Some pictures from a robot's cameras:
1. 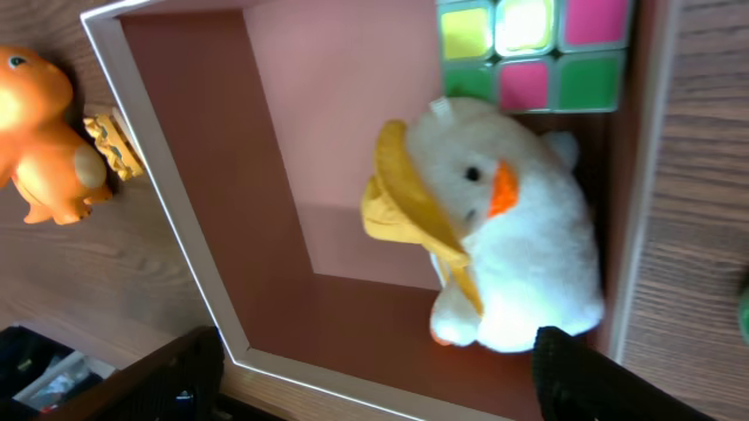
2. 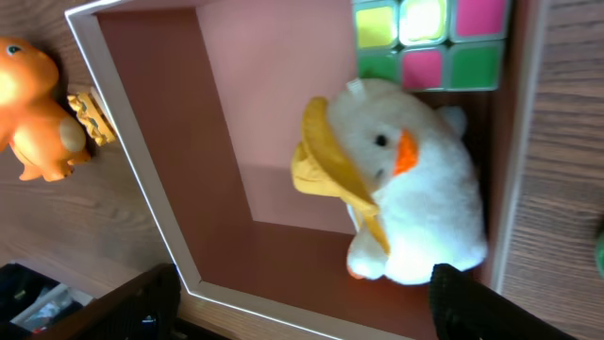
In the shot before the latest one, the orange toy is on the left.
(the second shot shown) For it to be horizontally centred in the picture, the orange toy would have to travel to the right.
